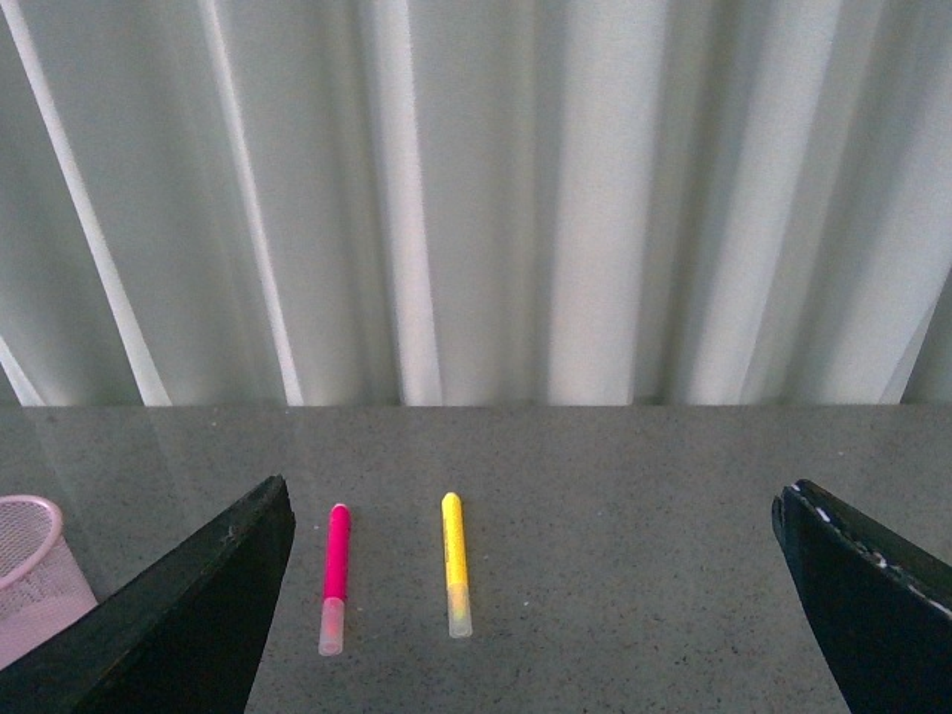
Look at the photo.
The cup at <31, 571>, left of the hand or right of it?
left
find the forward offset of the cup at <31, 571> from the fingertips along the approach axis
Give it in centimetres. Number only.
15.5
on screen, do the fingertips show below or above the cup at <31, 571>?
above
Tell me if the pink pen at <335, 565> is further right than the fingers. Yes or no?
no
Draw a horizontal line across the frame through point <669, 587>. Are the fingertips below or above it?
above
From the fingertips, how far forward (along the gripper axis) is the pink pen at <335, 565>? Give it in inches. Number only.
9.1
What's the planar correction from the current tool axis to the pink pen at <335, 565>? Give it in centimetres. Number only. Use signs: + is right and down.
-11.5, 28.2
